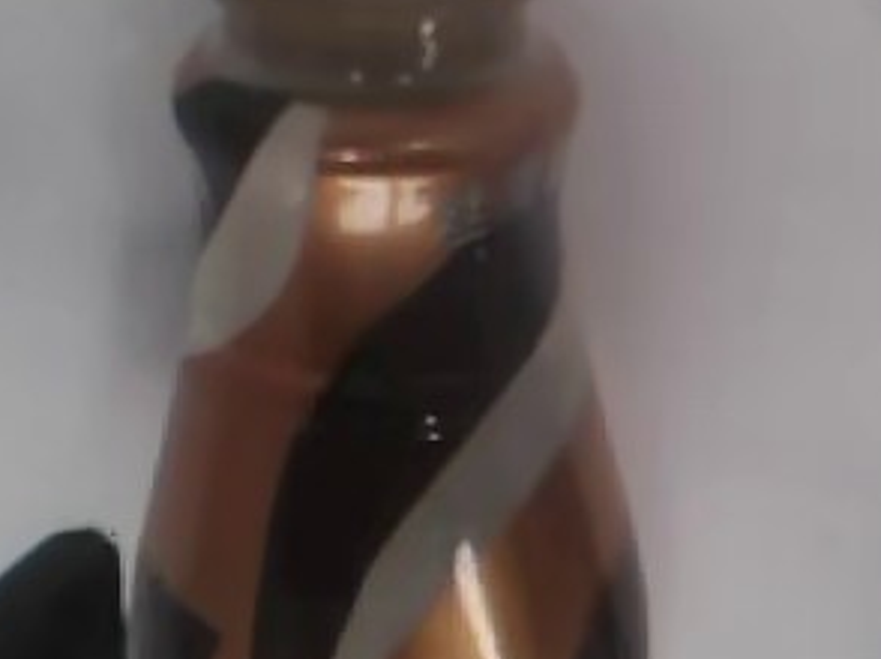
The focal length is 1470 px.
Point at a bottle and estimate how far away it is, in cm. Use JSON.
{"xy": [391, 639], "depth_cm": 13.6}
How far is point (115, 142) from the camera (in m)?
0.165
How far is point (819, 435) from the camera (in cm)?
19.4
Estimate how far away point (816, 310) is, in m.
0.184
